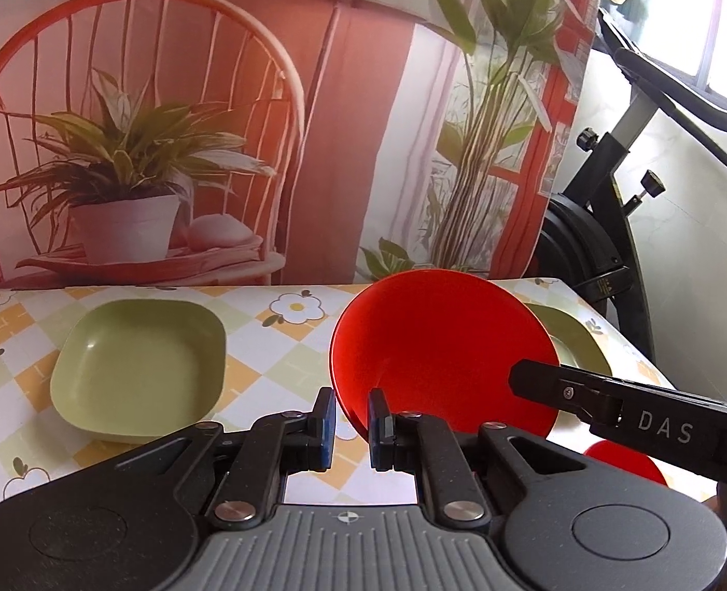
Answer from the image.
does the black exercise bike at (610, 224) sit closer to the lens than the spot at pixel (183, 440) does
True or false? Answer: False.
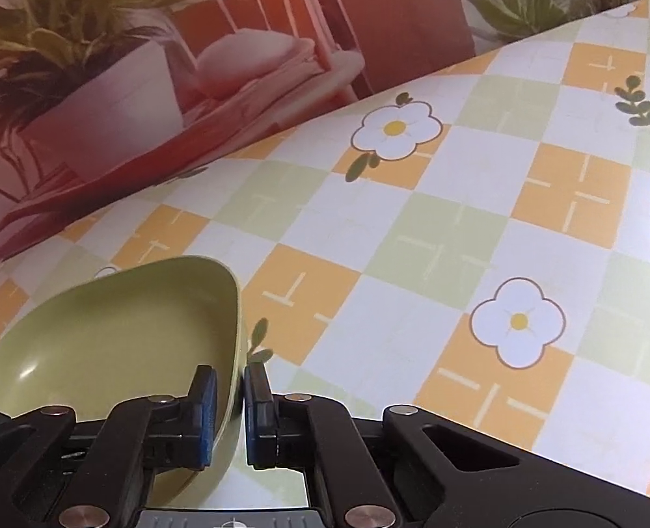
does the spot at pixel (27, 103) sit closer to the lens than the table at (446, 231) does
True or false? Answer: False.
